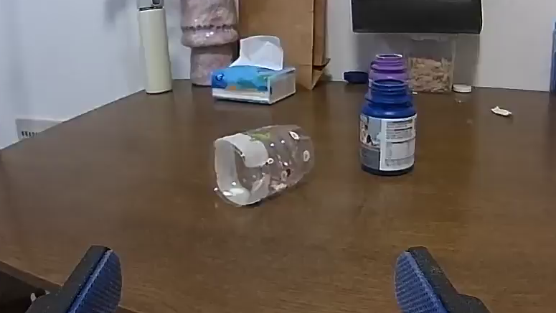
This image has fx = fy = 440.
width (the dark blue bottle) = 6 cm
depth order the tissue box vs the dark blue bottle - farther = the tissue box
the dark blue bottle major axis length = 10 cm
